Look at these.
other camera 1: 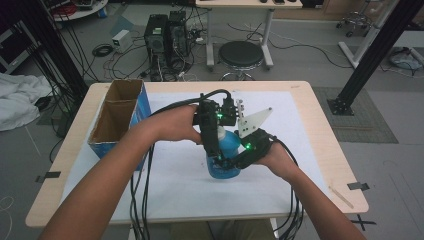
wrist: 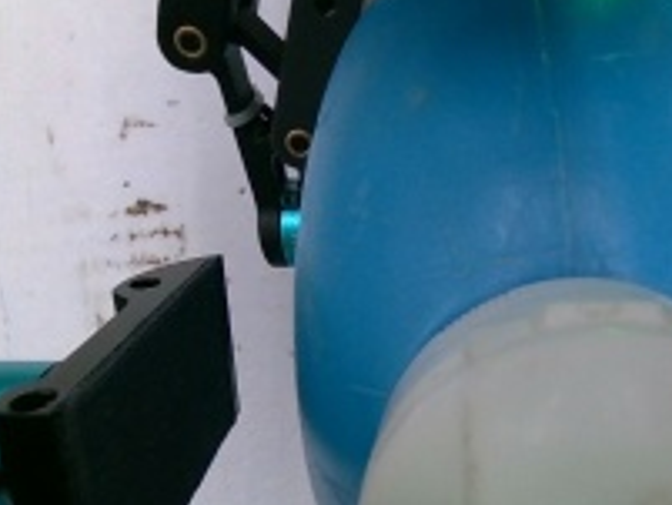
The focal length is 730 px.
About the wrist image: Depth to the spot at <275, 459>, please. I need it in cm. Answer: 30.8 centimeters
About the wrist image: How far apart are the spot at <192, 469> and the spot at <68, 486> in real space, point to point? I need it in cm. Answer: 2.5 centimeters
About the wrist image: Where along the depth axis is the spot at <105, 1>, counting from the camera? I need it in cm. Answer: 31.2 centimeters
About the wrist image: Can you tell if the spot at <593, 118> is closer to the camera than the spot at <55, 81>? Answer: yes
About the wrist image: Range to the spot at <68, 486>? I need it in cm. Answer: 7.1 centimeters
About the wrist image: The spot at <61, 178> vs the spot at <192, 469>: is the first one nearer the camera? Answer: no
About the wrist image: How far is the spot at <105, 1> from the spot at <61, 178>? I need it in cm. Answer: 7.3 centimeters
